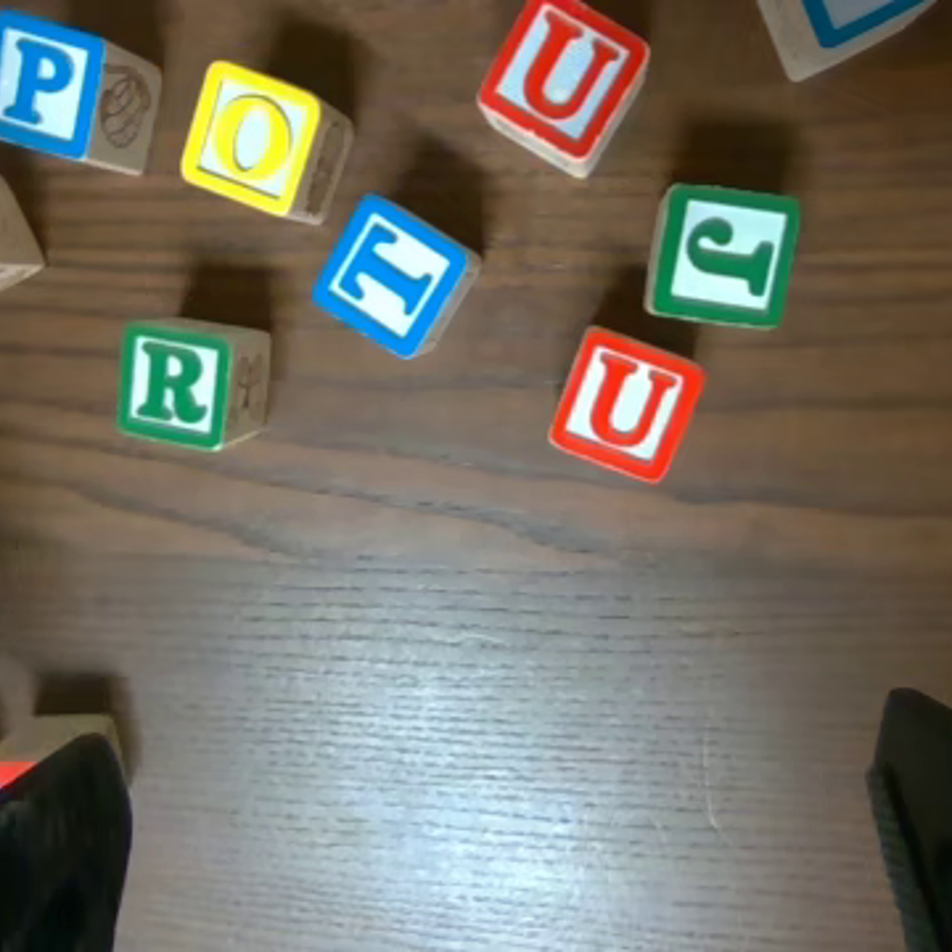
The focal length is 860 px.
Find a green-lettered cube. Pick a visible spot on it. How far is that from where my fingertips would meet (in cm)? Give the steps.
Where the fingertips would meet: pixel (470, 787), depth ≈ 9.5 cm
Green-lettered cube: pixel (725, 241), depth ≈ 19.8 cm
Forward = object depth - fingertip depth = 19.8 - 9.5 = 10.3 cm
Right of the fingertips ≈ 5.9 cm
Down from the fingertips ≈ -8.8 cm
Straight-line distance = √(forward² + right² + down²) = √(10.3² + 5.9² + (-8.8)²) = 14.8 cm
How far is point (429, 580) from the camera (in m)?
0.257
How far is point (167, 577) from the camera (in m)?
0.268
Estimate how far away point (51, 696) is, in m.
0.282
